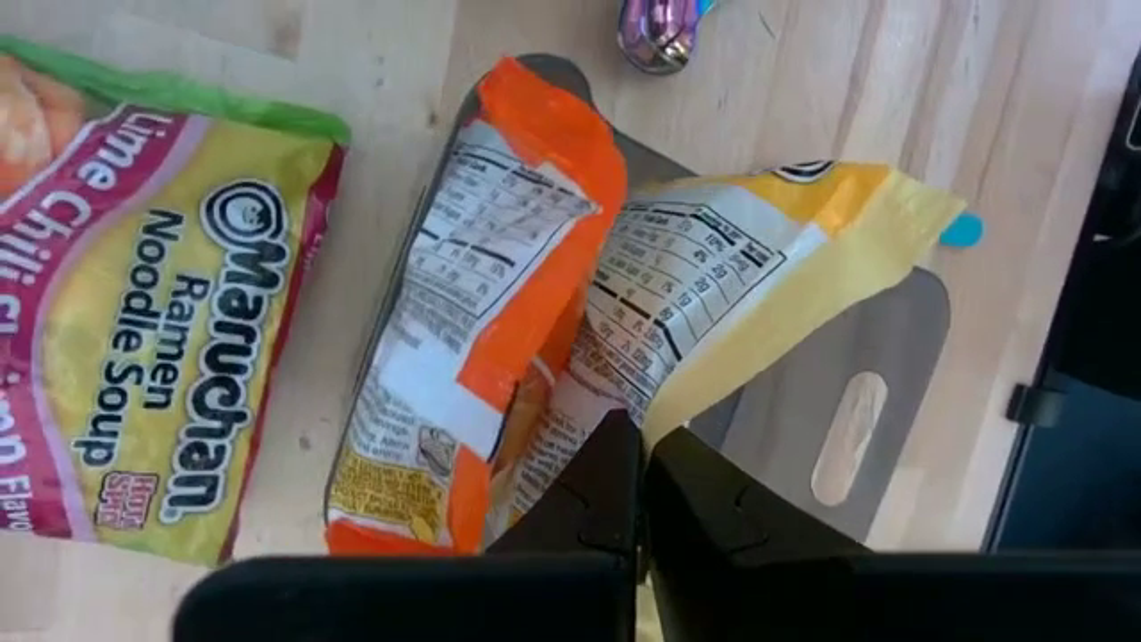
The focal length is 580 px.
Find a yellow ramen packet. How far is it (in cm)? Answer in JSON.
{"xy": [749, 286], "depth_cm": 9.9}
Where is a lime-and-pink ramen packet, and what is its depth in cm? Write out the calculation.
Pixel: (161, 339)
Opposite edges: (104, 543), (184, 115)
Size in pixels = sqrt((184 - 104)**2 + (543 - 115)**2) = 435 px
Actual size ~ 11.5 cm
Distance = focal length * actual size / size in pixels = 580 * 11.5 / 435 = 15.3 cm
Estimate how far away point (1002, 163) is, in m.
0.336
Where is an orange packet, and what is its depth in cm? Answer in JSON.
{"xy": [482, 321], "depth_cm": 9.0}
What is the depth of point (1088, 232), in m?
0.384
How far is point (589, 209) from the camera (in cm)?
8.8
